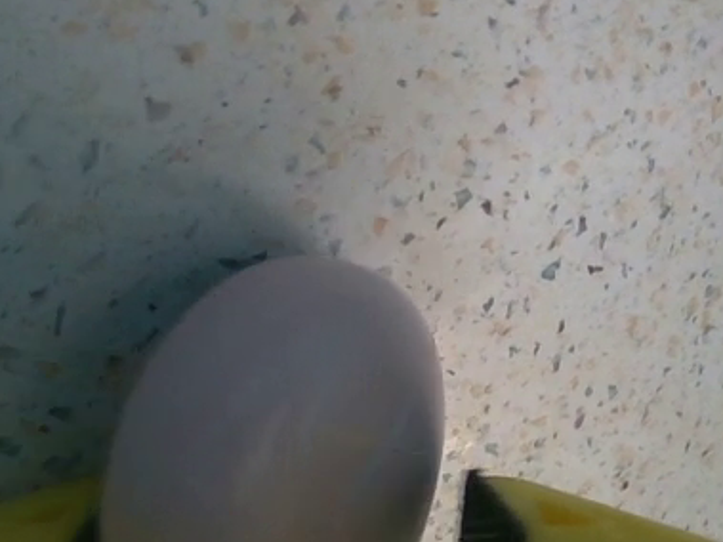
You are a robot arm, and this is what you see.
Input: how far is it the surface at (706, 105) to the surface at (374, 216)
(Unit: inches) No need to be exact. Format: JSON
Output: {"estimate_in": 3}
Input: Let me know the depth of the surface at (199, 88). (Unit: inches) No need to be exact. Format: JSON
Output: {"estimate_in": 3}
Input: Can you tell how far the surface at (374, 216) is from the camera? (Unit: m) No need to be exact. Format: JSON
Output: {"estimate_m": 0.10}
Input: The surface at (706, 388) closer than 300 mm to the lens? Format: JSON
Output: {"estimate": true}
